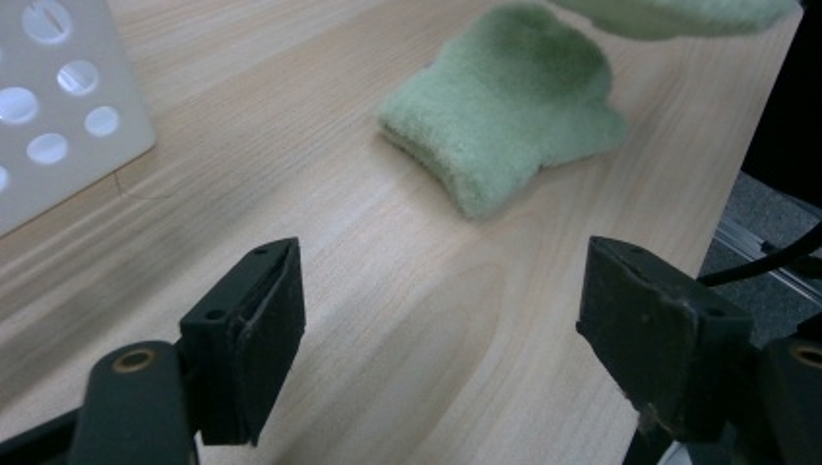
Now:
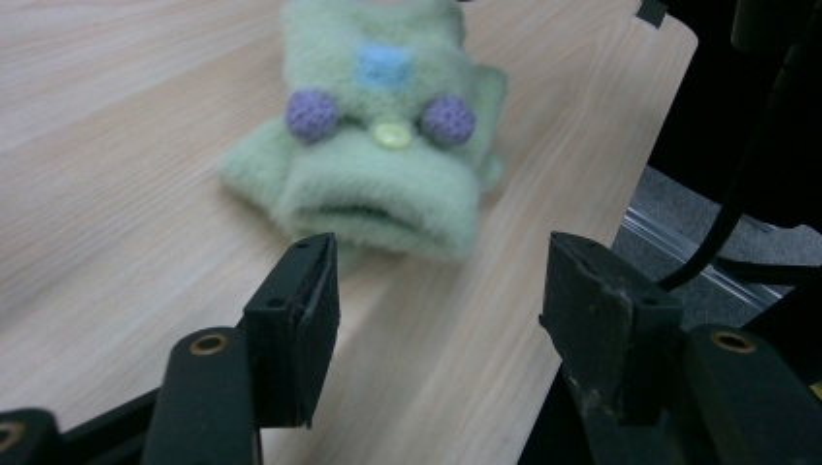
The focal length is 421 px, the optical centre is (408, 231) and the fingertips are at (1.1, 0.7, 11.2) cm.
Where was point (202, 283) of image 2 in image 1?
[367, 217]
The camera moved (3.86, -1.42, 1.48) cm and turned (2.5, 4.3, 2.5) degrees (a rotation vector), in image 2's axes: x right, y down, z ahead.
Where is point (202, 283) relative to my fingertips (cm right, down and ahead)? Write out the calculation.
In image 1: (367, 217)
Lens distortion: small
Corrected for the turn = (367, 217) rotated by (-2.5, -4.3, -2.5) degrees = (335, 238)
Shift in x = 335 - 202 = 133 px
Pixels from centre = 335 - 408 = -73 px
Depth = (focal length * move right - pixels from centre * move ahead) / shift = (421 * 3.86 - (-73) * 1.48) / 133 = (1625.06 - (-108.04)) / 133 = 1733.1 / 133 = 13.0 cm
Right of the camera = (x - centre x) * depth / focal length = (202 - 408) * 13.0 / 421 = -6.4 cm
Down from the camera = (y - centre y) * depth / focal length = (283 - 231) * 13.0 / 421 = 1.6 cm
Offset = (right, down, depth) - fingertips = (-6.4, 1.6, 13.0) - (1.1, 0.7, 11.2) = (-7.5, 0.9, 1.8) cm
Is that point where the fingertips would close? no
